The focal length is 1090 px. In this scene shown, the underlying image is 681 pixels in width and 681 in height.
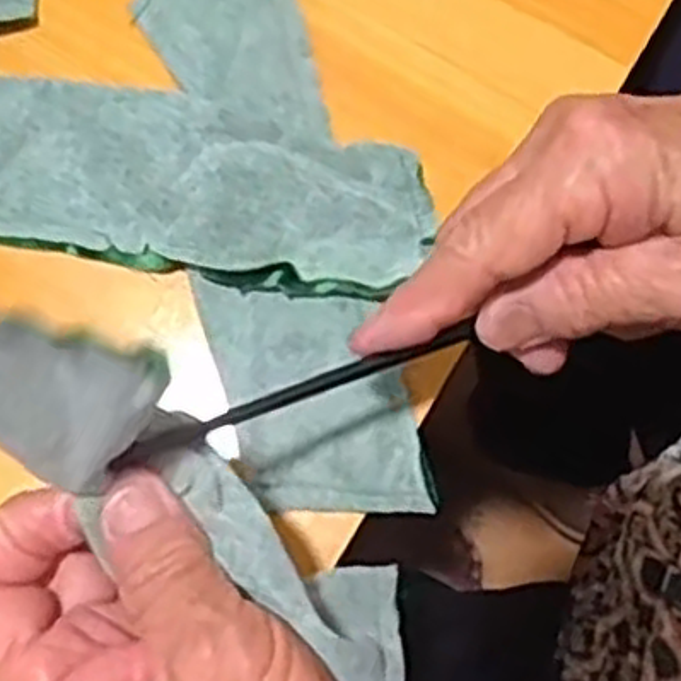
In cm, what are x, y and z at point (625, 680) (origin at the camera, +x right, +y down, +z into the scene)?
(10.1, 11.9, 39.1)

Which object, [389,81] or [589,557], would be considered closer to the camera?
[389,81]

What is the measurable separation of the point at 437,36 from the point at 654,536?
0.668ft

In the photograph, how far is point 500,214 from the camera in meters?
0.30

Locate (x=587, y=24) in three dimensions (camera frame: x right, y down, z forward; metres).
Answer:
(0.096, -0.123, 0.419)

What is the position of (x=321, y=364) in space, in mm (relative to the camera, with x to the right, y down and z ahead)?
(-7, 8, 389)

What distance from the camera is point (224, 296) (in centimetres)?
39.6

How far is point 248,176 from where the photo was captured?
1.281 feet

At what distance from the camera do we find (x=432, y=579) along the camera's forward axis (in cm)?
78.0

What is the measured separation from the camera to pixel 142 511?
0.962 ft

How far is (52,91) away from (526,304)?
20.0cm

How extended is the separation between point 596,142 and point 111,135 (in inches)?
7.27

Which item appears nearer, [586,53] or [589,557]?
[586,53]

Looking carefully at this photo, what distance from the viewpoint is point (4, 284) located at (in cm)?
40.0

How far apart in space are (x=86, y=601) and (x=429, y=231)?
0.594 feet

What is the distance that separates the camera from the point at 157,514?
0.29 m

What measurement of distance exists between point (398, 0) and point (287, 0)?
4.3cm

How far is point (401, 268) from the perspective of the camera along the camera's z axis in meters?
0.40

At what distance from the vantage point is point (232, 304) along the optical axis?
1.298 ft

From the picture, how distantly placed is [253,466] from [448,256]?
121 mm
